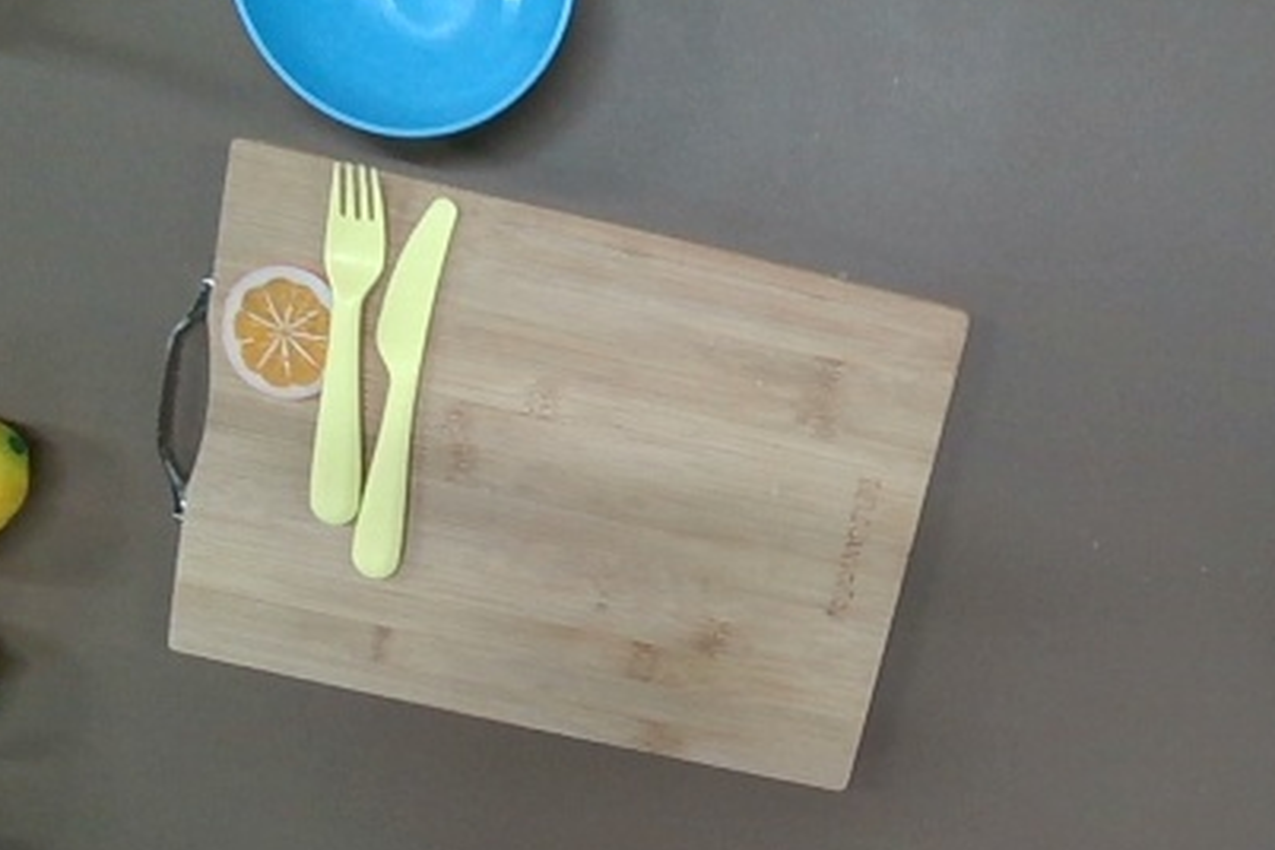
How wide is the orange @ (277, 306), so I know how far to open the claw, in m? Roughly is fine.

approx. 0.05 m

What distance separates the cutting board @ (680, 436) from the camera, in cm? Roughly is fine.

approx. 56 cm

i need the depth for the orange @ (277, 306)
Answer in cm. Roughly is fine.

approx. 54 cm

